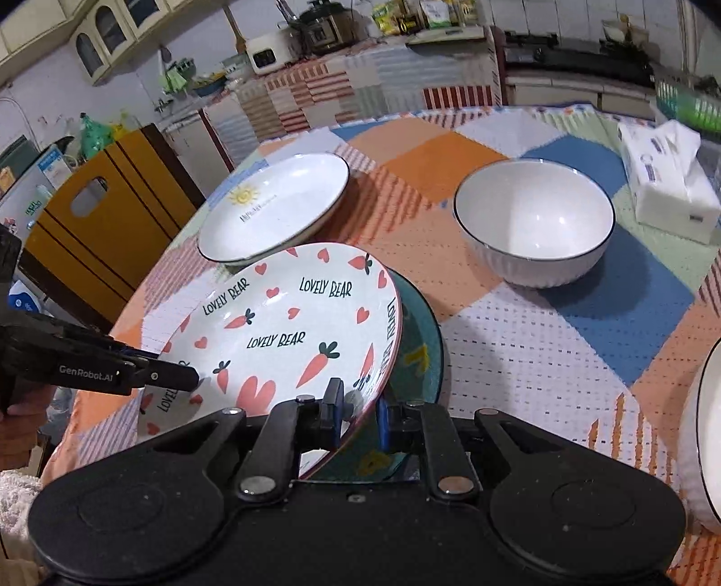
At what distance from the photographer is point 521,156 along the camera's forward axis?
325 millimetres

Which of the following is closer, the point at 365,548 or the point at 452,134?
the point at 365,548

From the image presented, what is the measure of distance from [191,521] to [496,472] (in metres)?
0.065

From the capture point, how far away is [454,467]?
6.3 cm

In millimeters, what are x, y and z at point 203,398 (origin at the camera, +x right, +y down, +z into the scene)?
(-104, 58, 208)

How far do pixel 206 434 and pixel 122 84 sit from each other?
264.4cm

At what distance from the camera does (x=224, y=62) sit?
131.8 centimetres

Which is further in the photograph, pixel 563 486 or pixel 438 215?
pixel 438 215

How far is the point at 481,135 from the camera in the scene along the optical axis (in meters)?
0.374

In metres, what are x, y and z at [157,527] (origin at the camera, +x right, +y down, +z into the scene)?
(-0.032, 0.035, 0.039)

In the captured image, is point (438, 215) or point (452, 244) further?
point (438, 215)

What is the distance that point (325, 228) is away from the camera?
0.349 meters

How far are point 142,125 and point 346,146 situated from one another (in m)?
2.266

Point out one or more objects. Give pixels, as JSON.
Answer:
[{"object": "teal egg plate", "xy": [422, 342]}]

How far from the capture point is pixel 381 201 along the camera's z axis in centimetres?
34.8

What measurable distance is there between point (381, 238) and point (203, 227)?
23.1 centimetres

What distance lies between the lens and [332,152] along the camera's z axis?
1.521 ft

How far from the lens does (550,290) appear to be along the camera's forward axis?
0.219 m
